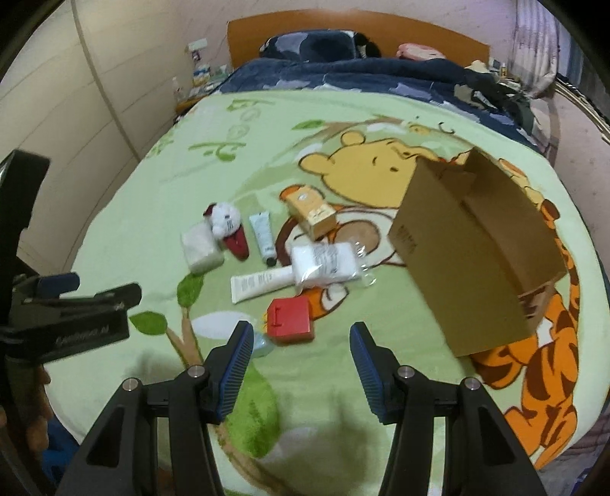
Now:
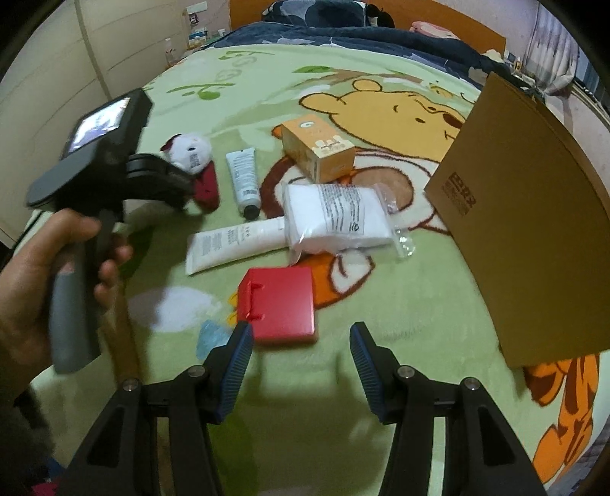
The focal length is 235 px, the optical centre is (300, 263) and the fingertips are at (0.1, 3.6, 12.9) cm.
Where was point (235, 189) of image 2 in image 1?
[259, 245]
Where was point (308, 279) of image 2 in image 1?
[306, 303]
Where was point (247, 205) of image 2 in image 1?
[268, 257]
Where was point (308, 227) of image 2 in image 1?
[305, 273]
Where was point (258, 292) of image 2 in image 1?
[279, 312]
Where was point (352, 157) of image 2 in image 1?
[335, 219]
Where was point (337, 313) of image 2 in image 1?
[325, 322]
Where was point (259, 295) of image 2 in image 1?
[280, 313]
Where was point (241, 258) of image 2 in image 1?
[267, 291]
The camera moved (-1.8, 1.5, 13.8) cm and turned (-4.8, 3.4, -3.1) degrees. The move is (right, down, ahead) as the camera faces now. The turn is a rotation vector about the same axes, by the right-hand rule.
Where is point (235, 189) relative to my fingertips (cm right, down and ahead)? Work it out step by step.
Match in image 1: (259, 245)
Lens distortion: too large to triangulate
Estimated depth: about 23.7 cm
Right of the camera: about -7.0 cm
Down from the camera: about -8.0 cm
Offset = (right, down, depth) - fingertips = (-7.0, -8.0, 23.7) - (0.1, 3.6, 12.9) = (-7.1, -11.6, 10.8) cm
Between the fingers? no
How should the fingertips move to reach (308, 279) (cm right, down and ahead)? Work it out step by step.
Match in image 1: (306, 303)
Lens distortion: small
Corrected for the turn = (306, 303) rotated by (4.8, -3.4, 3.1) degrees = (290, 283)
Parallax in x = 290 - 308 = -18 px
Pixels from centre = 290 - 300 = -10 px
Depth = (focal length * move right - pixels from centre * move ahead) / parallax = (235 * (-1.8) - (-10) * 13.8) / (-18) = (-423 - (-138)) / (-18) = -285 / (-18) = 15.8 cm
Right of the camera = (x - centre x) * depth / focal length = (308 - 300) * 15.8 / 235 = 0.5 cm
Down from the camera = (y - centre y) * depth / focal length = (279 - 263) * 15.8 / 235 = 1.1 cm
Offset = (right, down, depth) - fingertips = (0.5, 1.1, 15.8) - (0.1, 3.6, 12.9) = (0.4, -2.5, 2.9) cm
Between the fingers? no
